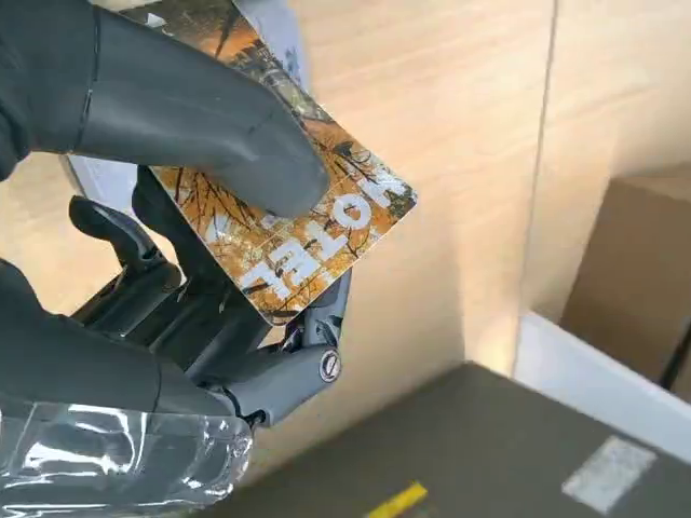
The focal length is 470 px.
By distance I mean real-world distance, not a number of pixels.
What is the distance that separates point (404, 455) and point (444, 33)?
318 mm

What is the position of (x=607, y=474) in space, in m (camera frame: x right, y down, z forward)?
(0.176, 0.146, 0.327)

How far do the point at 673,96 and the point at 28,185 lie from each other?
22.25 inches

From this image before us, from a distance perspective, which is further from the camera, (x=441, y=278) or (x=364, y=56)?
(x=441, y=278)

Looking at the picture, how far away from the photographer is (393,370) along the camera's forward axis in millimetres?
444

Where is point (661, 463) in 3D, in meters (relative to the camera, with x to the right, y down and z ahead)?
(0.210, 0.137, 0.325)

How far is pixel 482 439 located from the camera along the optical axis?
38.1 centimetres

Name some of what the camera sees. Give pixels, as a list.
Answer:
- card (284, 233)

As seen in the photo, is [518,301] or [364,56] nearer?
[364,56]

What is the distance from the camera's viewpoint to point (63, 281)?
0.841 ft

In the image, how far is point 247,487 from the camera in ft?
1.277

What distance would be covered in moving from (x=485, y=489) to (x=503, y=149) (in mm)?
261

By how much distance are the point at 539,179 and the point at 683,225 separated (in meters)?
0.144

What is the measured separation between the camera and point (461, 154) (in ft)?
1.212

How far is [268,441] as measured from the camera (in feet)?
1.289

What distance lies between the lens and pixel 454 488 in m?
0.343

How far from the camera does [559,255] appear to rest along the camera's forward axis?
51.0cm
